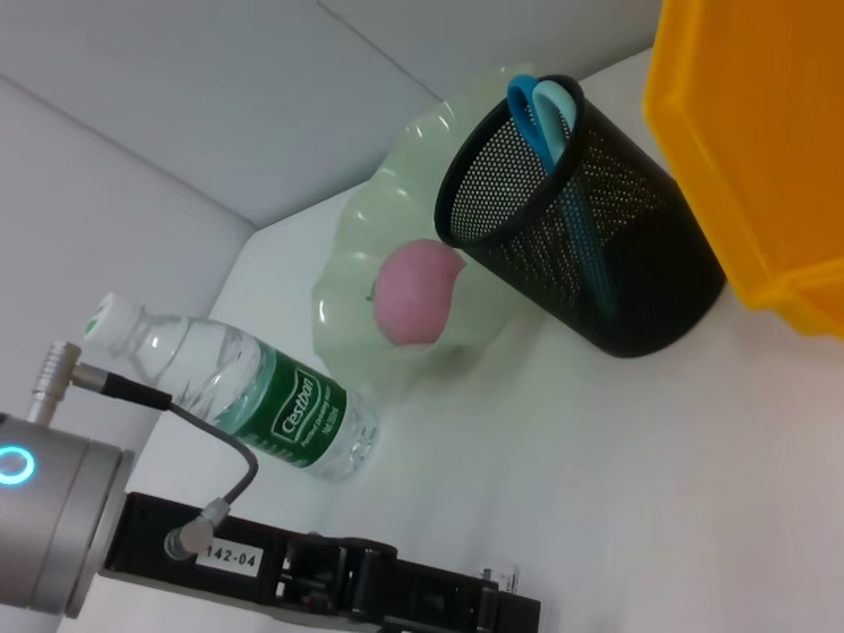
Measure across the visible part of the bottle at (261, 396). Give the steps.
Actual span ~ 17.7 cm
Opposite edges: (98, 308), (367, 454)
Apparent span = sqrt((367 - 98)**2 + (454 - 308)**2) = 306 px
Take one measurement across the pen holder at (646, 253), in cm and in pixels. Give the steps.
Actual span ~ 12.9 cm
Opposite edges: (476, 127), (683, 334)
Apparent span = sqrt((683 - 476)**2 + (334 - 127)**2) = 293 px
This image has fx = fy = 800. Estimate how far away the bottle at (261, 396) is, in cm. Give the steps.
Distance from the camera = focal length * actual span / apparent span = 800 * 17.7 / 306 = 46.3 cm
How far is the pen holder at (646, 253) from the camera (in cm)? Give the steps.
Distance from the camera = focal length * actual span / apparent span = 800 * 12.9 / 293 = 35.2 cm
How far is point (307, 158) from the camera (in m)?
0.764
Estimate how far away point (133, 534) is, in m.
0.273
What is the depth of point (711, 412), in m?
0.315
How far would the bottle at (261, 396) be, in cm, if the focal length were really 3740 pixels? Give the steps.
Distance from the camera = focal length * actual span / apparent span = 3740 * 17.7 / 306 = 216.3 cm
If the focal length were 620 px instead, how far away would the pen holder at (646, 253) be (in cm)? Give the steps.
Distance from the camera = focal length * actual span / apparent span = 620 * 12.9 / 293 = 27.3 cm
